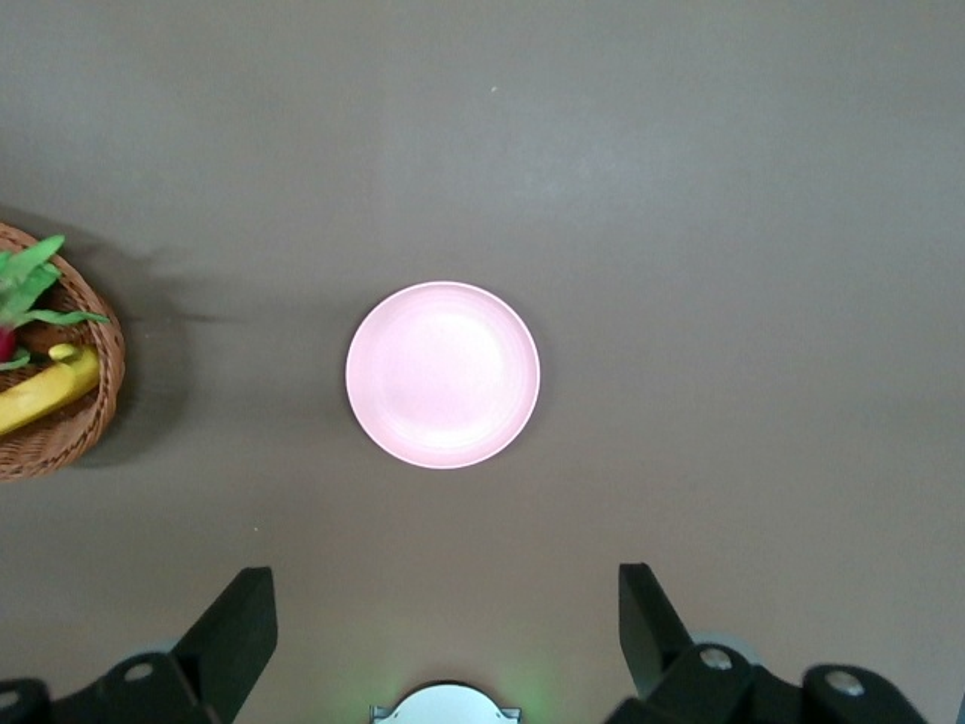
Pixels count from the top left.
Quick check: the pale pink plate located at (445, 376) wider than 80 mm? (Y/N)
Y
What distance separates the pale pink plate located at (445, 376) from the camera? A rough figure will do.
~0.61 m
